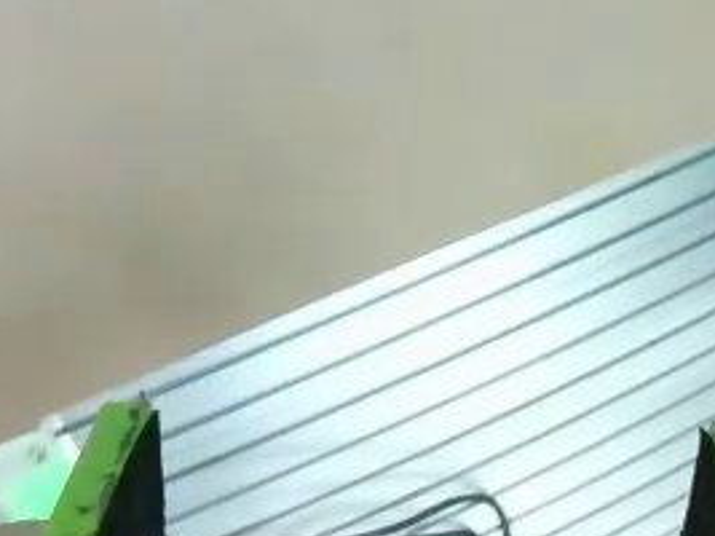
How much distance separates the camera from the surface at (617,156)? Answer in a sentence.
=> Along the camera's viewing axis, the surface at (617,156) is 17.4 inches out.
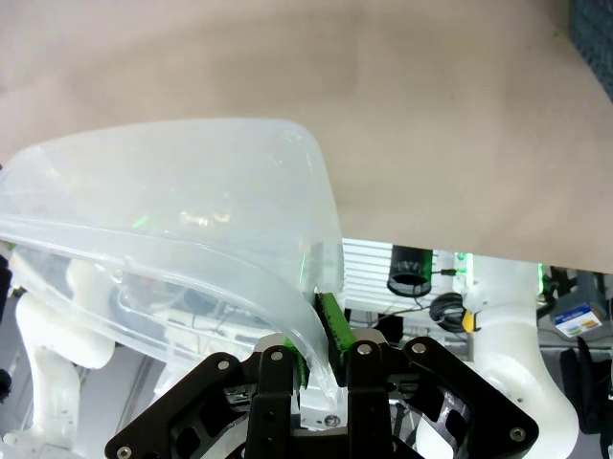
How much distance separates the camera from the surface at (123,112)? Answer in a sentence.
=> Along the camera's viewing axis, the surface at (123,112) is 13.9 inches out.
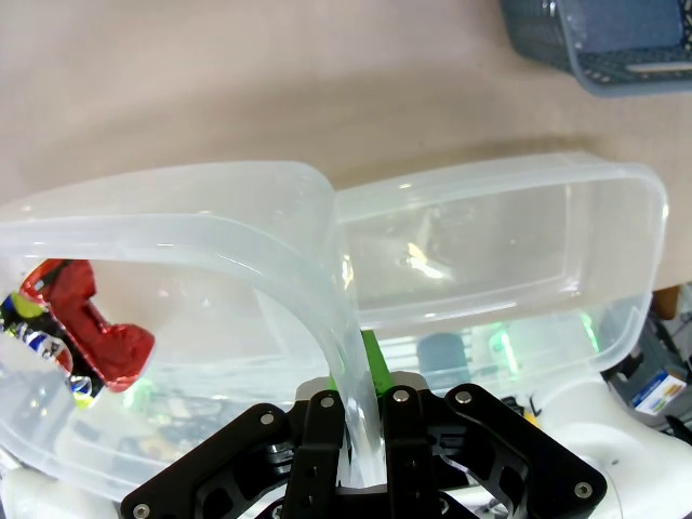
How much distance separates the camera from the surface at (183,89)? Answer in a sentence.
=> Along the camera's viewing axis, the surface at (183,89) is 11.6 inches out.
